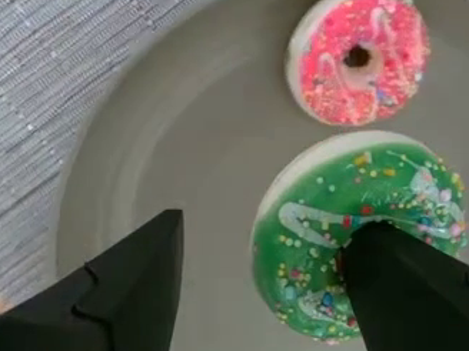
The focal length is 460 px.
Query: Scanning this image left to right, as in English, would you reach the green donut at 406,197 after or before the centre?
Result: after
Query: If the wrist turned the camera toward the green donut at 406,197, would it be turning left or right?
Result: right
